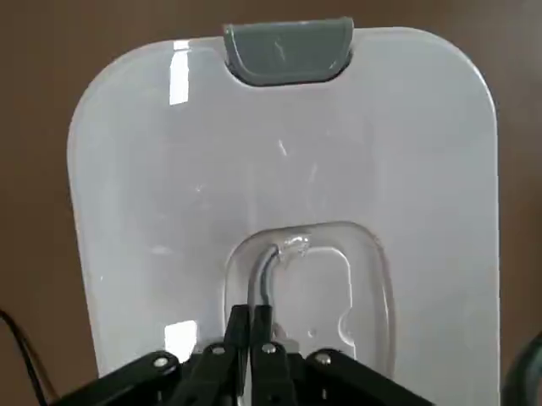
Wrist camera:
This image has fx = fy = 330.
distance from camera to the grey clip at pixel [288, 50]?
about 16 cm
distance from camera to the surface at [338, 309]?
about 19 cm
distance from camera to the lid at pixel [370, 296]?
about 19 cm
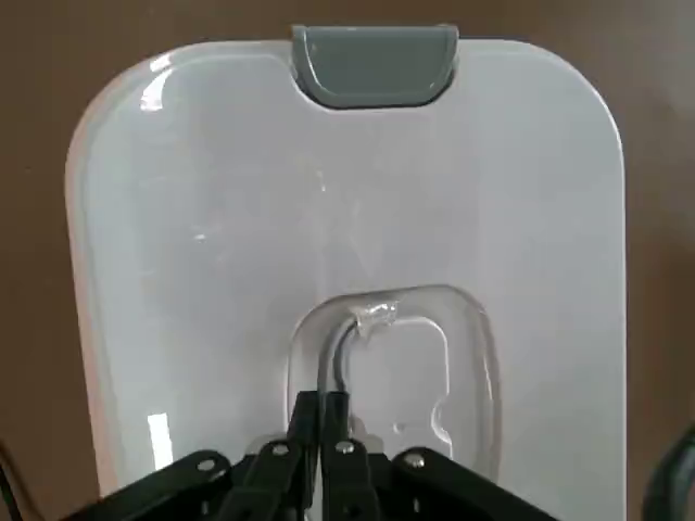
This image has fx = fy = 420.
distance from camera to the grey clip at pixel [375, 66]?
about 16 cm
distance from camera to the surface at [566, 408]?
about 20 cm
distance from camera to the surface at [253, 313]?
about 17 cm
